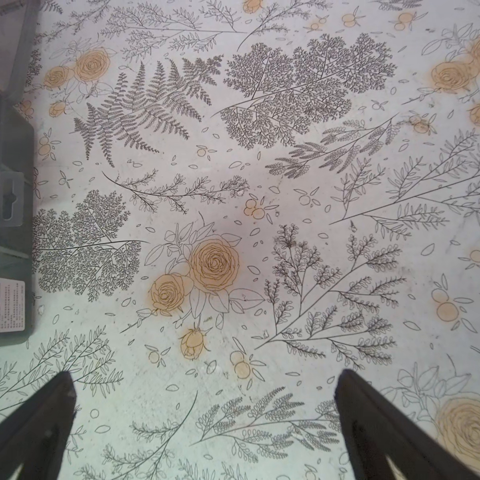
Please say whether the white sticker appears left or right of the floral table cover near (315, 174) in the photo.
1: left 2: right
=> 1
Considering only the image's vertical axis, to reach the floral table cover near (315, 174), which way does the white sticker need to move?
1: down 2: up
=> 2
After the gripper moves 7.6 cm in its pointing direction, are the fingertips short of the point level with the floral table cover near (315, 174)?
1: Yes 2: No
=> 1
